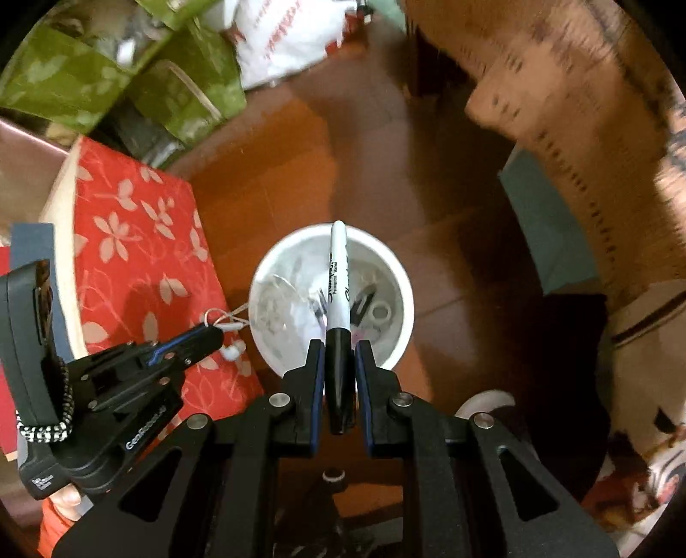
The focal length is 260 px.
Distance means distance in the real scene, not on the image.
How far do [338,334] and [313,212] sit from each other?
0.393 metres

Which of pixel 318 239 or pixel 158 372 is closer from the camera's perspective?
pixel 158 372

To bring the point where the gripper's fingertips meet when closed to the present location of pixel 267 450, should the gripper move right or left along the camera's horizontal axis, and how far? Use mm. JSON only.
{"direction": "left", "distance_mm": 18}

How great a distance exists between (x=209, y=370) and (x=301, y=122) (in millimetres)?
515

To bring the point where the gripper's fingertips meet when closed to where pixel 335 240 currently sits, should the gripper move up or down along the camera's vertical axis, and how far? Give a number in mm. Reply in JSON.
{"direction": "up", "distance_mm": 65}

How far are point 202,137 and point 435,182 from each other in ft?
1.849

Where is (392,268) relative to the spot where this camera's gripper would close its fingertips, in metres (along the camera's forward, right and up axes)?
(0.135, 0.057, 0.053)

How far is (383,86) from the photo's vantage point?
0.451 m

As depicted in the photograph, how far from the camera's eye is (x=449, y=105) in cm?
41.7

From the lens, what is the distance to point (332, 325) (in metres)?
0.124

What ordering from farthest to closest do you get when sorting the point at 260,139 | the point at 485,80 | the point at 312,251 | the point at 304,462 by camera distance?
the point at 260,139
the point at 304,462
the point at 312,251
the point at 485,80

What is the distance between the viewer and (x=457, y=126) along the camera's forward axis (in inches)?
16.31

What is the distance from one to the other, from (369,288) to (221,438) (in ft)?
1.255

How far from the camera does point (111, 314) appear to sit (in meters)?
0.240

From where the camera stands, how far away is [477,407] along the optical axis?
0.366 metres

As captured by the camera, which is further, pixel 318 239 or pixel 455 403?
pixel 455 403

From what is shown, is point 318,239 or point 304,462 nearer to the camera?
point 318,239

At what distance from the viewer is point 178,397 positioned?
0.111m

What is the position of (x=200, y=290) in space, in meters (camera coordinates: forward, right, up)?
(0.439, -0.245, -0.011)

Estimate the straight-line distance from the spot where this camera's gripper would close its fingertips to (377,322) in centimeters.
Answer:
29.4

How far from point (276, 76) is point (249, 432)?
700 millimetres

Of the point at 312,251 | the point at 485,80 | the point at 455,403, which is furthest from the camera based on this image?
the point at 455,403

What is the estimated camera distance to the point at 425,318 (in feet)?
1.396

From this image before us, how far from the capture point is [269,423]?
65 mm

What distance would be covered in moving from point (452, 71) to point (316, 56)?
332 millimetres

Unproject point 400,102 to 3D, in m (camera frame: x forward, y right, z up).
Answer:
(0.442, 0.135, 0.374)

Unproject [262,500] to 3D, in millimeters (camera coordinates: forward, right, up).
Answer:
(41, -16, -47)
